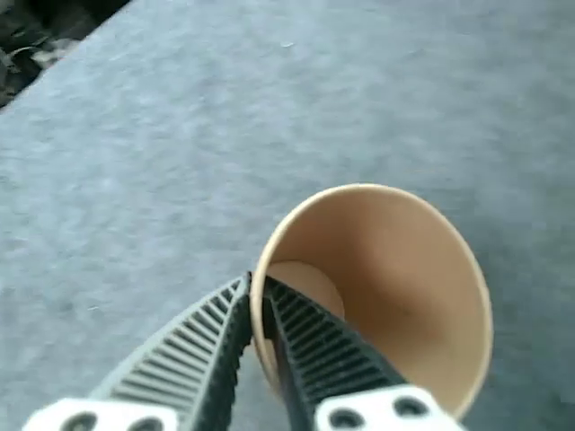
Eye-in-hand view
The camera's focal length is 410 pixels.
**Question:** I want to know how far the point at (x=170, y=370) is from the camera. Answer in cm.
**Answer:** 8.6

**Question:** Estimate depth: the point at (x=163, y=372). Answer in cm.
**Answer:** 8.5

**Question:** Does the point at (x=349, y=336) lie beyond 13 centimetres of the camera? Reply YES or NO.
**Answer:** NO

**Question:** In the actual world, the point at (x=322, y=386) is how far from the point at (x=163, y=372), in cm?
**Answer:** 3.3

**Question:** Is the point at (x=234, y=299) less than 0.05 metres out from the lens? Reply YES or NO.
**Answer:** NO

